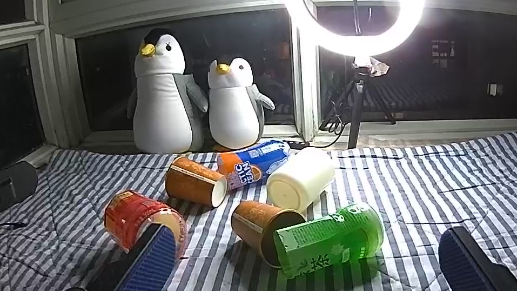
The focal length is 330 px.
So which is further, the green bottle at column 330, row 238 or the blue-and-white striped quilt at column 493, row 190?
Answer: blue-and-white striped quilt
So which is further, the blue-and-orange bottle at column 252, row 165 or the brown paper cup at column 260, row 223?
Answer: blue-and-orange bottle
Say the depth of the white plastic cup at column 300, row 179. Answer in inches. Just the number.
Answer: 19.0
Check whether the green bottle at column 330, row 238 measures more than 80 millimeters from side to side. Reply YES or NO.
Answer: NO
